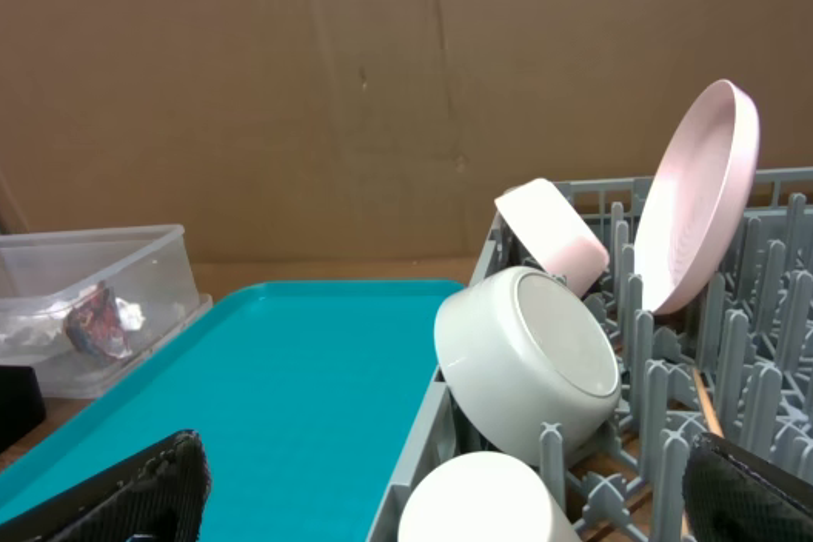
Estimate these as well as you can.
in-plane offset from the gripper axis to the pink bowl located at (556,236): 0.089 m right and 0.068 m down.
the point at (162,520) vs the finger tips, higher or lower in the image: Lower.
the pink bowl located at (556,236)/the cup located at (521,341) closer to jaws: The cup.
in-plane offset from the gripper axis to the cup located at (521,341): 0.038 m right and 0.063 m down.
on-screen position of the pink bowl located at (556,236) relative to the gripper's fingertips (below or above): Above.
